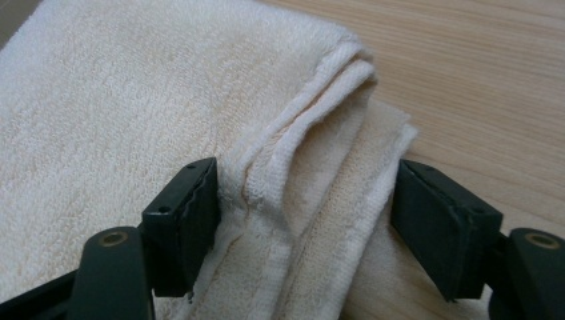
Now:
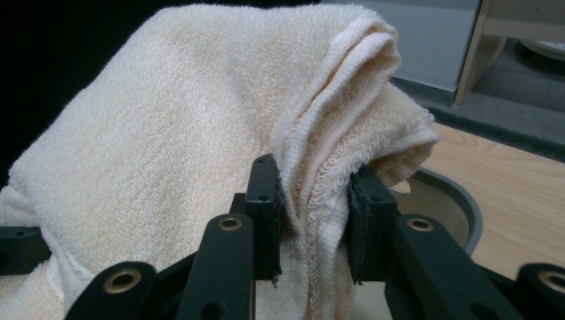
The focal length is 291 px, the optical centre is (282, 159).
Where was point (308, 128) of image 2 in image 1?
moved
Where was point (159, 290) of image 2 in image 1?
on the gripper
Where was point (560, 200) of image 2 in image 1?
out of view
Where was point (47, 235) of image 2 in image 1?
out of view
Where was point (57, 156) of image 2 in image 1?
out of view
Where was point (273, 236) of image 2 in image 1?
on the gripper
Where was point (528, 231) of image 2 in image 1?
out of view
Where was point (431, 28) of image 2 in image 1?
out of view
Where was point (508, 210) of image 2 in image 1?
out of view
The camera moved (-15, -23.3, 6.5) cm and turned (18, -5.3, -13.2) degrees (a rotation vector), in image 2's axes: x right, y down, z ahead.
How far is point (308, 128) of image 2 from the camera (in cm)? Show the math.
Match in image 1: it moved, so can't triangulate
Depth by eye ≈ 8.8 cm
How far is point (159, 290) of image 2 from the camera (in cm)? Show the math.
Match in image 1: it moves with the camera, so can't triangulate
Depth by eye ≈ 6.0 cm
